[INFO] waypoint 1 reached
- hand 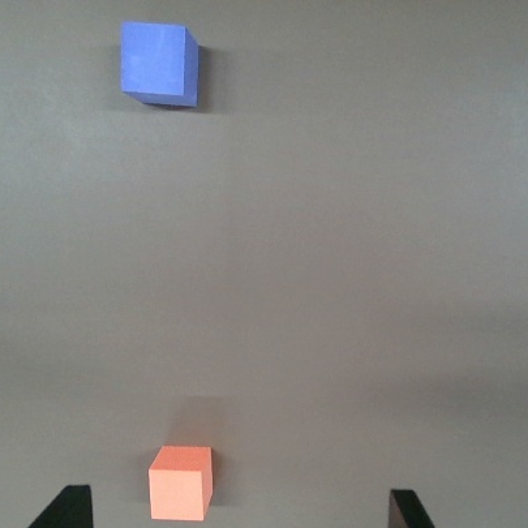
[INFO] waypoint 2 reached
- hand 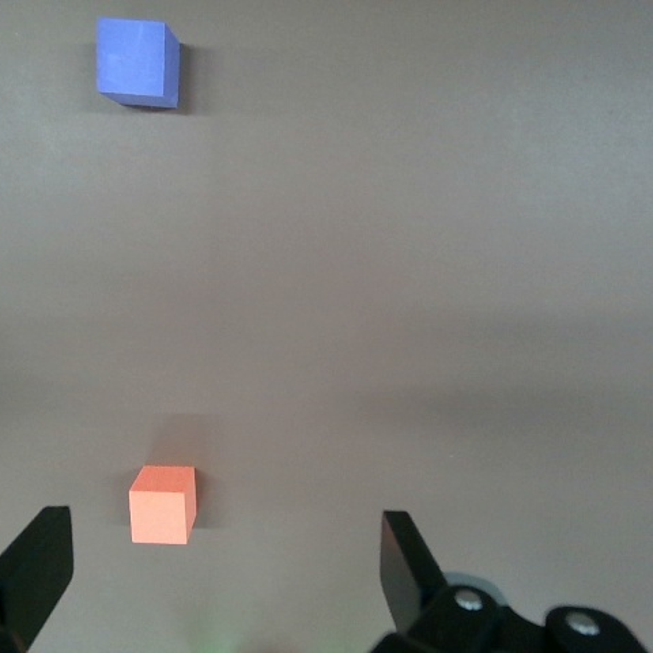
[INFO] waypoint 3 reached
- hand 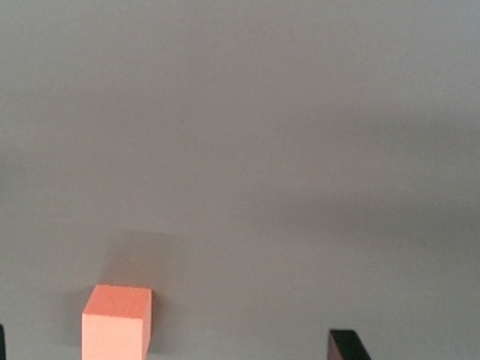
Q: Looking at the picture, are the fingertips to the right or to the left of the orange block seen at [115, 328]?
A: Right
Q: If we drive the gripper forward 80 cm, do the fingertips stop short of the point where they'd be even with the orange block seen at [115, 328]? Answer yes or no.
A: No
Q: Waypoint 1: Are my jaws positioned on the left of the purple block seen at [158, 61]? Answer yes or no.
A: No
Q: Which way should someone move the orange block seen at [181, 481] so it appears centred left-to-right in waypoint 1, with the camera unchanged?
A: Right
